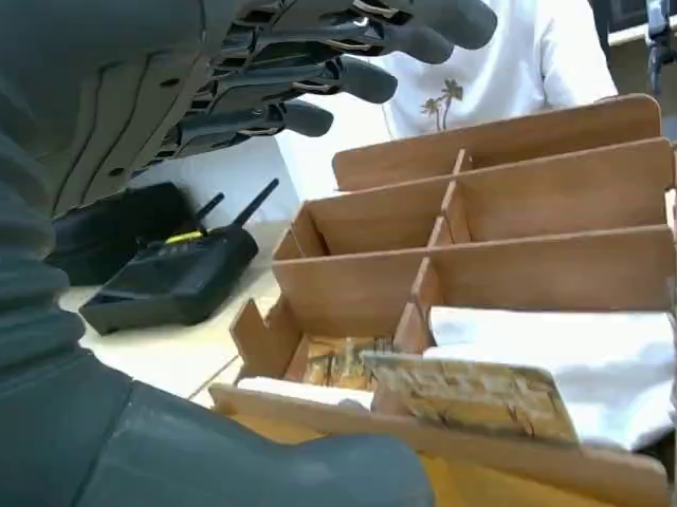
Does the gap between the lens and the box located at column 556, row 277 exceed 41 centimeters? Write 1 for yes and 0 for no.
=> 0
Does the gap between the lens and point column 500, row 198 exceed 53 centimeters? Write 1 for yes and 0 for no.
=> 0
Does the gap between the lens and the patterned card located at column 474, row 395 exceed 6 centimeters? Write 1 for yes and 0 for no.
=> 1
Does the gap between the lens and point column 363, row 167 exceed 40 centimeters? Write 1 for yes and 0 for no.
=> 0
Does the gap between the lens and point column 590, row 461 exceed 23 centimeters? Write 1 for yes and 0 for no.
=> 0
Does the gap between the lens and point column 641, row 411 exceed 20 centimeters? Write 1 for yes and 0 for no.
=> 0
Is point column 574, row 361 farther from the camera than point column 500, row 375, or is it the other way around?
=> Point column 574, row 361
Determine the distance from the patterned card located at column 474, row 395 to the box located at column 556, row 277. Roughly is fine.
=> 8 centimeters
